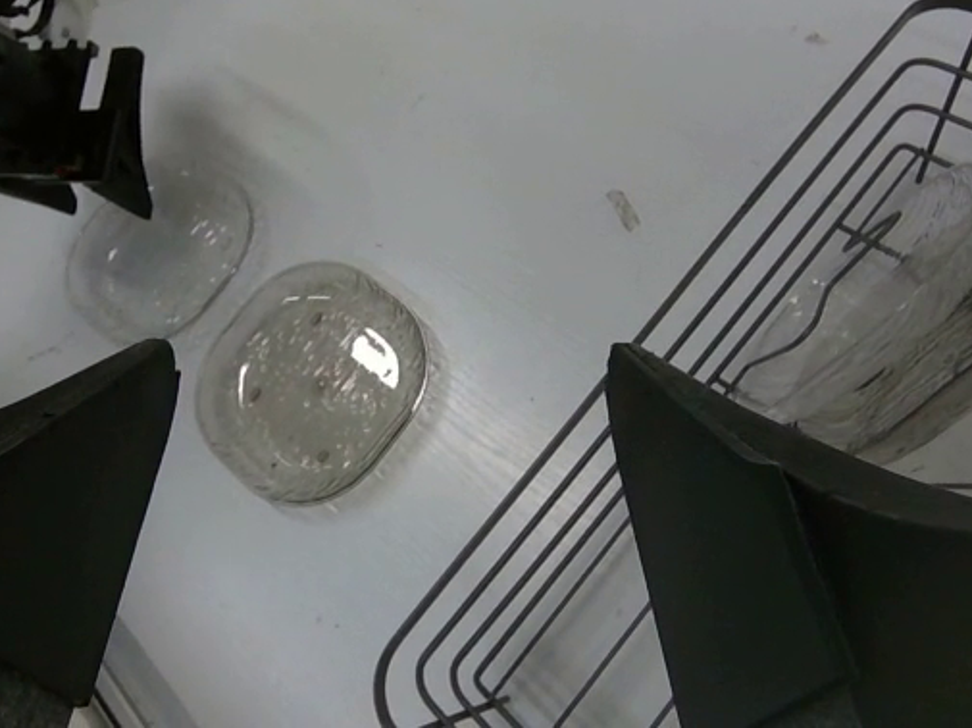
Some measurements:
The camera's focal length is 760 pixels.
[request] If the smoky ribbed plastic plate near 312,380 were shoved to the right across the picture, would it head toward the edge or the middle? Format: JSON
[reply] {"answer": "the middle"}
[request] Is the smoky ribbed plastic plate near 312,380 most distant from the right or left edge of the photo? Format: JSON
[reply] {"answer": "right"}
